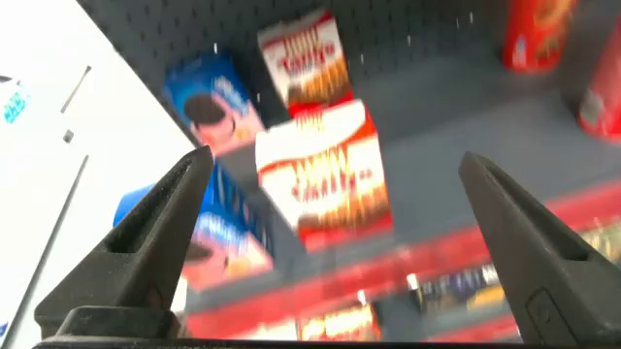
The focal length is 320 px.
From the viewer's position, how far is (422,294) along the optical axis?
2.089 feet

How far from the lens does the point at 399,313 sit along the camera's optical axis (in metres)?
0.72

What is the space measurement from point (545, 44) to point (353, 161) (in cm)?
33.4

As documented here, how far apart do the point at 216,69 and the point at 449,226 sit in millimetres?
341

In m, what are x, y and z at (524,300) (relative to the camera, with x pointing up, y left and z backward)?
(-0.032, -0.056, -0.082)

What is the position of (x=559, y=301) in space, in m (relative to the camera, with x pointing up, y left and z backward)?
(-0.027, -0.055, -0.070)

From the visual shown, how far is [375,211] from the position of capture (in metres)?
0.32

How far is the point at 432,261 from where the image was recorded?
1.085 ft

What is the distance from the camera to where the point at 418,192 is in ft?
1.19

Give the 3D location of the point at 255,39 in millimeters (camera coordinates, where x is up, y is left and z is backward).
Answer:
(198, 78, -449)

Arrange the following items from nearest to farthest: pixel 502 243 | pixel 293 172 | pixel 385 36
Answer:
pixel 502 243, pixel 293 172, pixel 385 36

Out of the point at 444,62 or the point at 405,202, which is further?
the point at 444,62

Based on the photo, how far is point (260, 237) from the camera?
33.6 centimetres

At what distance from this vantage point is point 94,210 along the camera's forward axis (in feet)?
6.73

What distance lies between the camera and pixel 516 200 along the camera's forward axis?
0.09 metres

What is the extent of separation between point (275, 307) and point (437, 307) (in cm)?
49.3

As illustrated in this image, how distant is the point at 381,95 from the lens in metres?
0.50

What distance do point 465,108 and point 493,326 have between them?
455 millimetres

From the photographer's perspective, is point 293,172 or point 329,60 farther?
point 329,60

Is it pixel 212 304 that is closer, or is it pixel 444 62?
pixel 212 304

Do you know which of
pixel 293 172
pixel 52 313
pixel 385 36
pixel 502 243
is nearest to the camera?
pixel 52 313

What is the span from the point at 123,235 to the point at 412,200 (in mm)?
321

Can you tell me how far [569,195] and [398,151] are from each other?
18.1 cm
